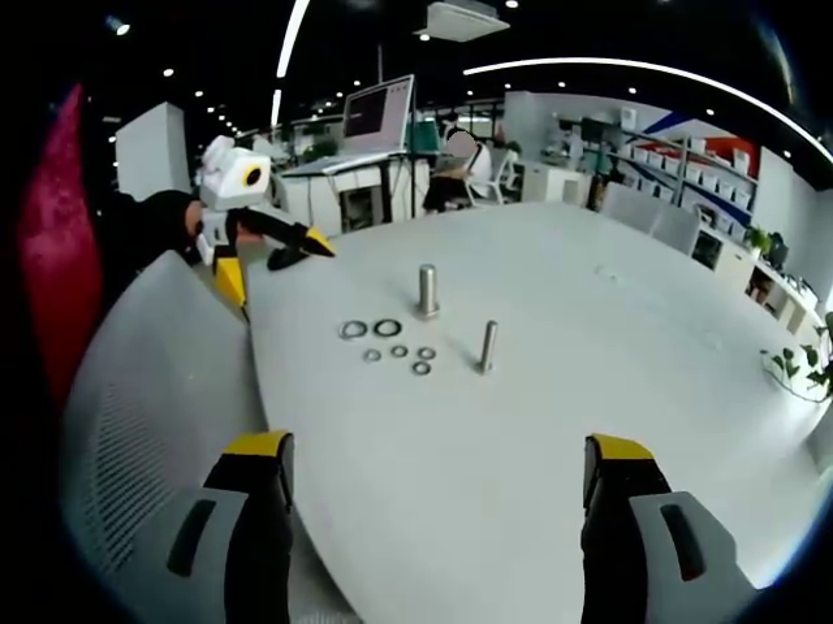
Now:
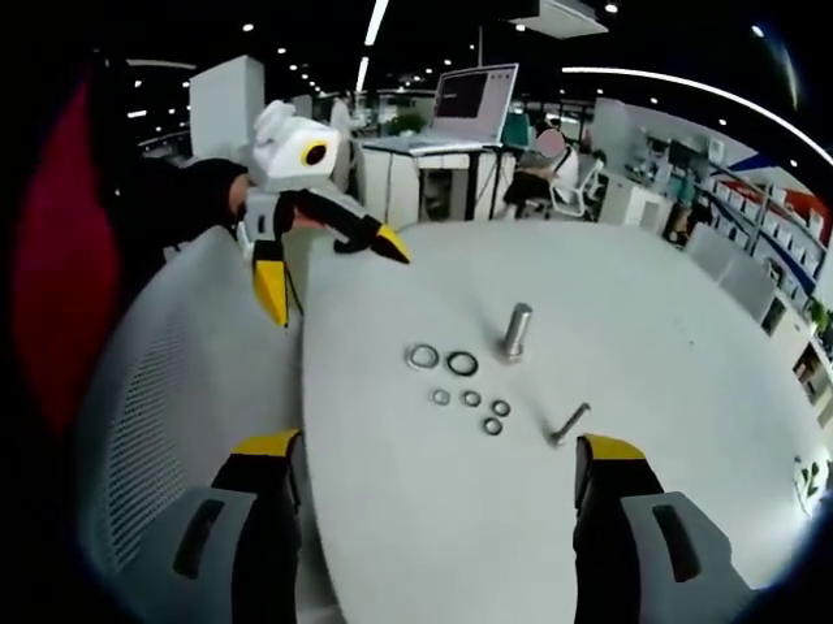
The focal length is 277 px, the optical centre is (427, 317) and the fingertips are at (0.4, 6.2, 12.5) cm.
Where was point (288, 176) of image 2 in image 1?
[233, 196]
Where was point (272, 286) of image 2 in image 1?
[232, 276]
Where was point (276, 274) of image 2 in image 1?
[234, 268]
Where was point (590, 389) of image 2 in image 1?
[507, 326]
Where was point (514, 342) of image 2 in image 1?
[429, 300]
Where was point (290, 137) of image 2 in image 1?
[233, 164]
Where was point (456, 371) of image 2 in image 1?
[383, 334]
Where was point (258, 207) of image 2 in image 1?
[212, 222]
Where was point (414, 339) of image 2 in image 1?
[344, 319]
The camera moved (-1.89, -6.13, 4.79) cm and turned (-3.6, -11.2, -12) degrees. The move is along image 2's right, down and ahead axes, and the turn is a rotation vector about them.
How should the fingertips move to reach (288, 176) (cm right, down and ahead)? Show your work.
Match in image 1: (233, 196)
Lens distortion: too large to triangulate
Estimated depth ~ 18.4 cm
Right of the camera ~ -11.4 cm
Down from the camera ~ -11.6 cm
Offset = (right, down, depth) - fingertips = (-11.4, -11.6, 18.4) - (0.4, 6.2, 12.5) = (-11.8, -17.8, 5.9) cm
Would the fingertips close on that exact spot? no
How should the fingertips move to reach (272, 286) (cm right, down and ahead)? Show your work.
Match in image 1: (232, 276)
Lens distortion: too large to triangulate
Estimated depth ~ 16.7 cm
Right of the camera ~ -10.6 cm
Down from the camera ~ -2.1 cm
Offset = (right, down, depth) - fingertips = (-10.6, -2.1, 16.7) - (0.4, 6.2, 12.5) = (-11.0, -8.3, 4.2) cm
Would the fingertips close on that exact spot? no
